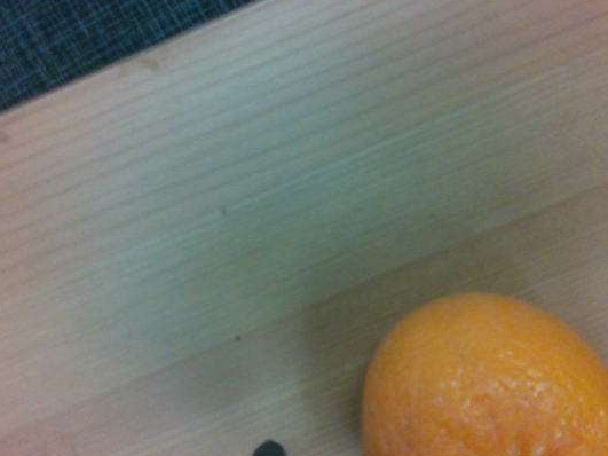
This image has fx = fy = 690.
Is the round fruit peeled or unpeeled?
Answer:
Unpeeled, with its skin on.
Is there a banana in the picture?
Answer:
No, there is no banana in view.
Range to point (x=312, y=164) in meters?
Answer:
0.150 m
Order the tangerine at (x=496, y=395) and point (x=353, y=213) by distance to the camera: which is closest?
Answer:
The tangerine at (x=496, y=395)
Point (x=513, y=359) and point (x=483, y=104): which of them is farther from the lens?
Answer:
Point (x=483, y=104)
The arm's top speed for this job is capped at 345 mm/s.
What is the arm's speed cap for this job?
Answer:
345 mm/s
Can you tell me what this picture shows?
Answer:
An orange citrus fruit sits on a pale wooden surface, with a dark, woven-looking material in the upper left corner.
